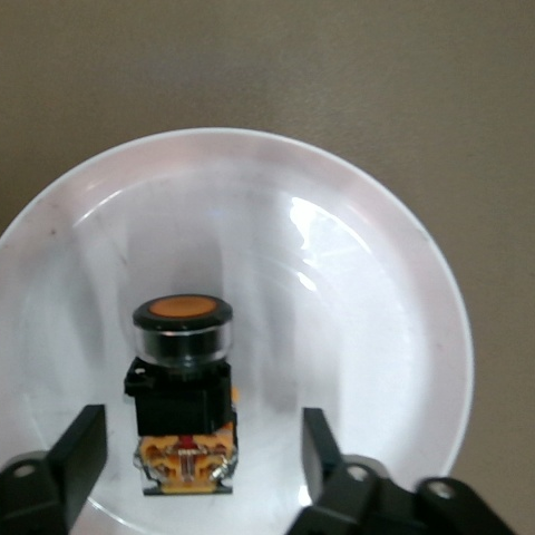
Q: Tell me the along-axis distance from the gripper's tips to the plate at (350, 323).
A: 7 mm
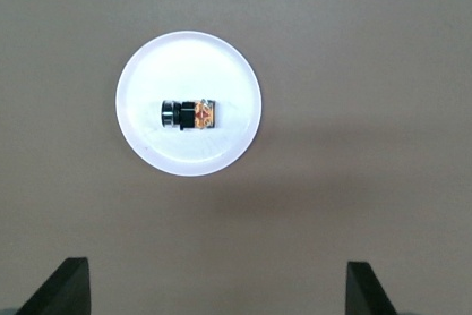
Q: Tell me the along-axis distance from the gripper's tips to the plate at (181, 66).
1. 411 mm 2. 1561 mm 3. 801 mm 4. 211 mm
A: 1
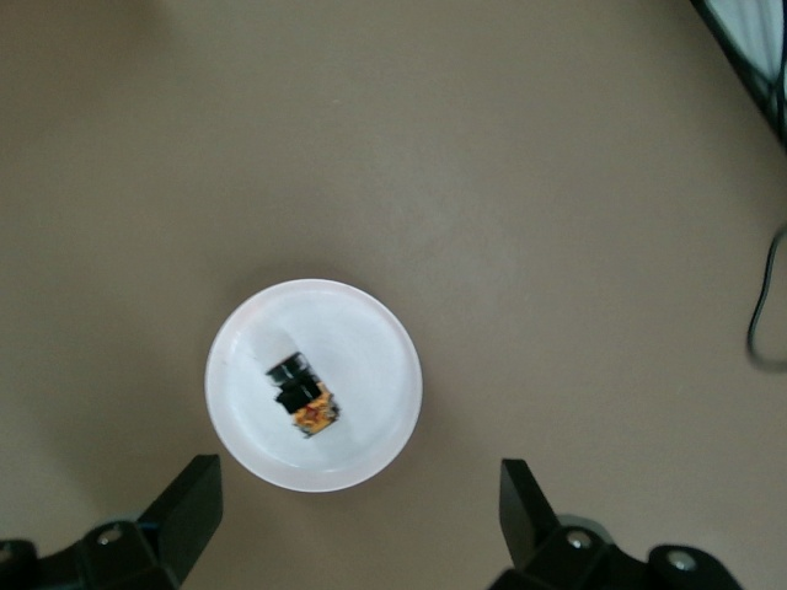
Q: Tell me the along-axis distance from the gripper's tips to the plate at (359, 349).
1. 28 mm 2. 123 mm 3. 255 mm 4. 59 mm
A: 3
